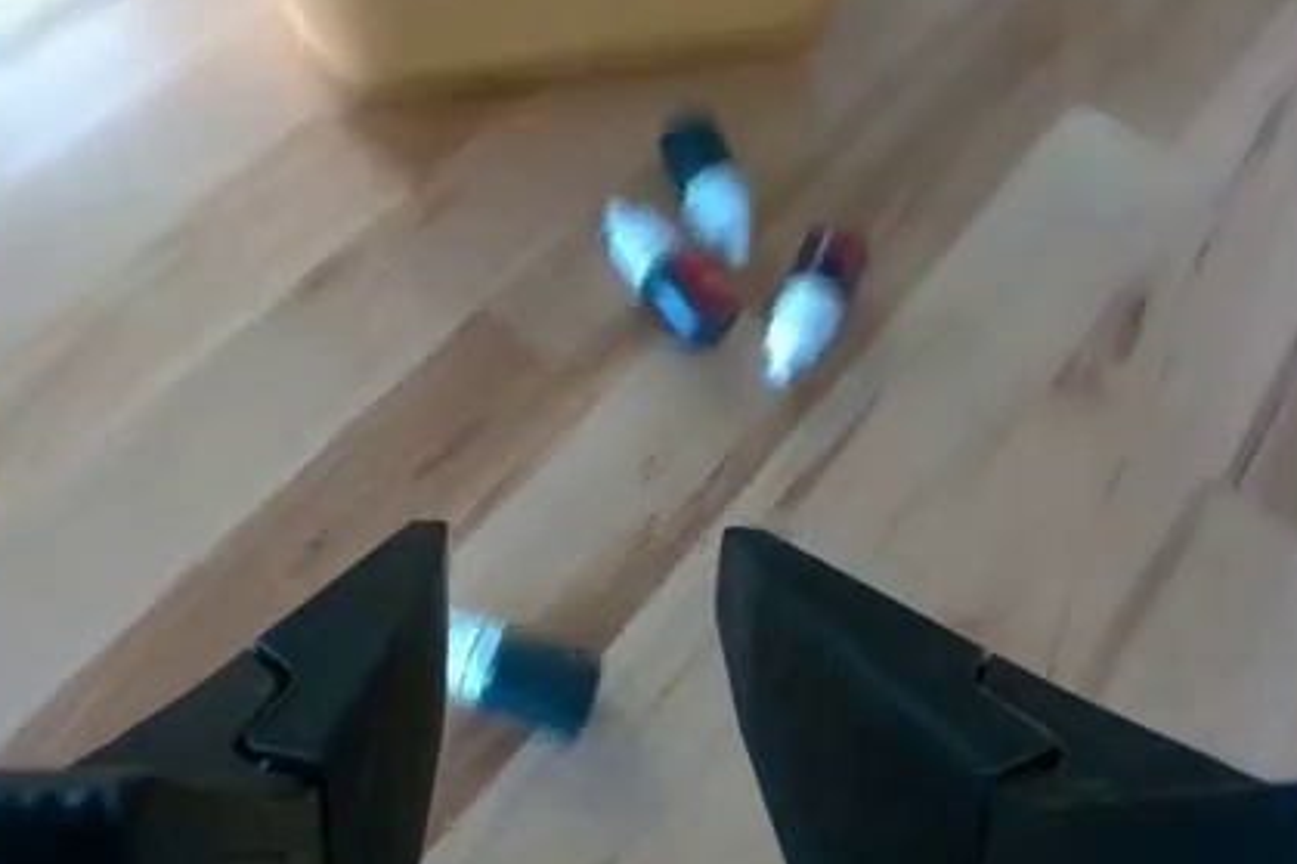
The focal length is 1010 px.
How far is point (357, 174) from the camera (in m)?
0.312
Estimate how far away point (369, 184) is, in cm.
31.1
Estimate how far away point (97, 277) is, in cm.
29.1
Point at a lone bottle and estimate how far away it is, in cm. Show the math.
Location: (518, 673)
Endpoints: (505, 718), (531, 632)
Size in pixels = √((531 − 505)² + (718 − 632)²) = 90 px
Physical size ≈ 2.0 cm
Depth = focal length × physical size / size in pixels = 1010 × 2.0 / 90 = 22.4 cm
